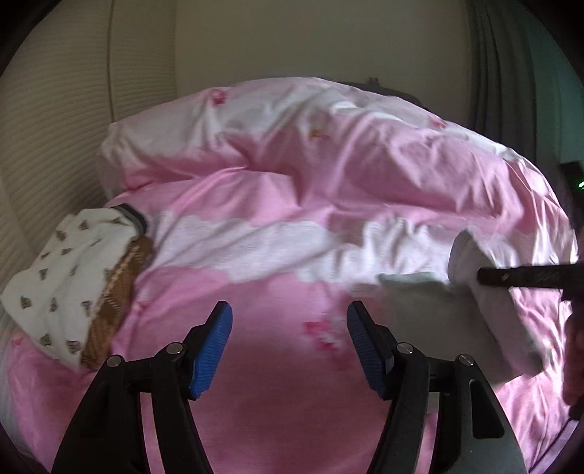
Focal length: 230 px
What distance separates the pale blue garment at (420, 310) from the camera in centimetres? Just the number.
22.6
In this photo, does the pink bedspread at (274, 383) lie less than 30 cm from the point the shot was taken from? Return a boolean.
true
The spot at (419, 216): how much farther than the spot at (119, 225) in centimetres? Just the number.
7.3
